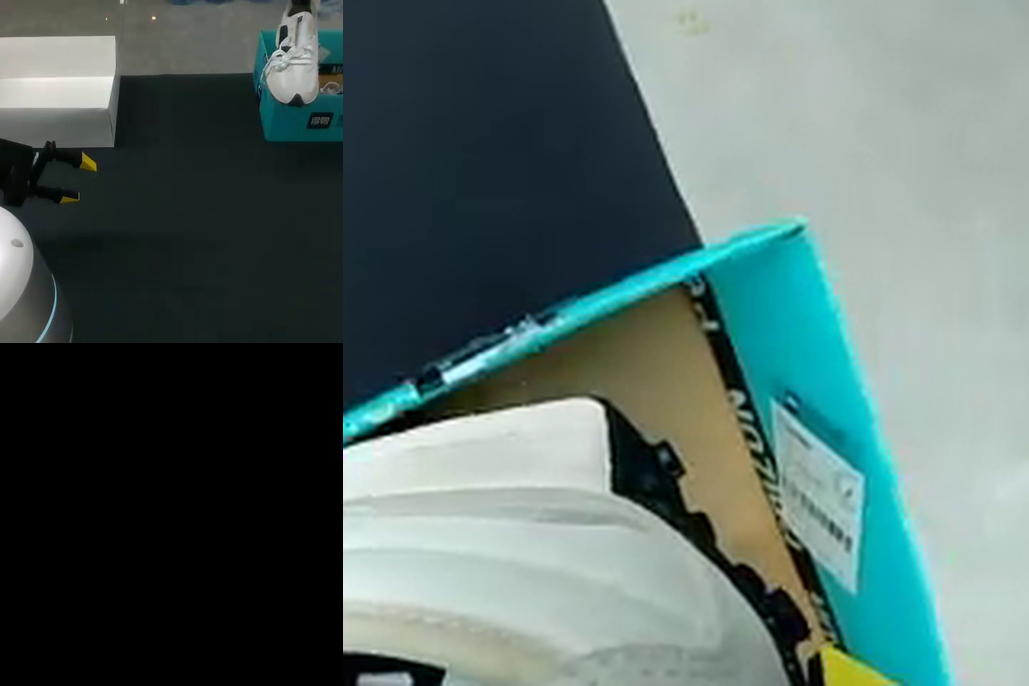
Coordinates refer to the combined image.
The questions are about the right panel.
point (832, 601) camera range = 0.40 m.
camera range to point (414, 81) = 0.36 m.
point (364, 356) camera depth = 0.35 m.
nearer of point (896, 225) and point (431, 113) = Point (431, 113).
